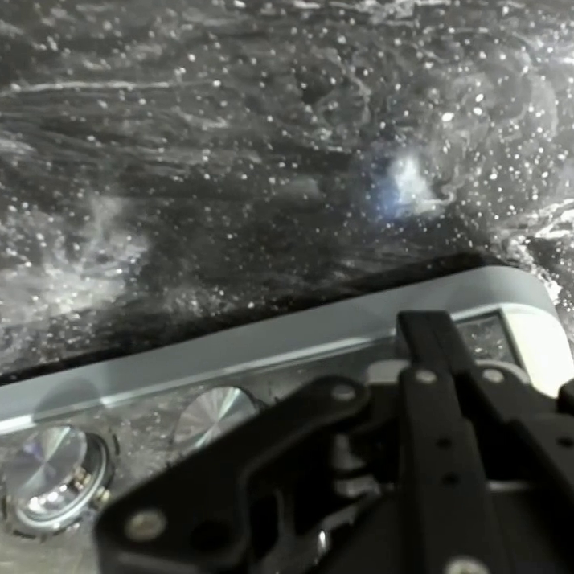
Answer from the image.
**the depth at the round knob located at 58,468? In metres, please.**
0.172 metres

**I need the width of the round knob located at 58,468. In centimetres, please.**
2.9 centimetres

